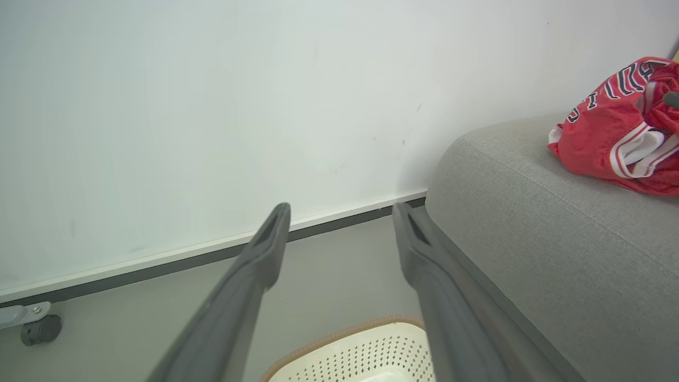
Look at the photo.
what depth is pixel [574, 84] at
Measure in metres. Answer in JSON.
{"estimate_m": 0.80}
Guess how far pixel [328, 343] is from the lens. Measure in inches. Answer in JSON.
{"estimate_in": 15}
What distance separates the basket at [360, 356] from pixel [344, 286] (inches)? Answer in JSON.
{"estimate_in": 7}
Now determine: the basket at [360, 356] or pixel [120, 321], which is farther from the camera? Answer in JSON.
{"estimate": "pixel [120, 321]"}
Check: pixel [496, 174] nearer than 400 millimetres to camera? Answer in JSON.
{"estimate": false}
